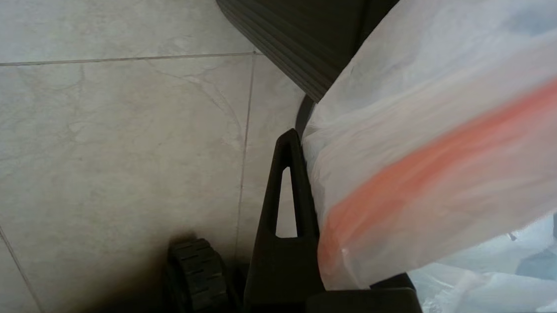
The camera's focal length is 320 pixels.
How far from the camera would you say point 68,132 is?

Close to 33.6 centimetres.

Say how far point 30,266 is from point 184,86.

Close to 29.8 centimetres.

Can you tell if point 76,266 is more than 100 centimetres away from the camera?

No

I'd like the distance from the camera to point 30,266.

Approximately 40.0 centimetres.

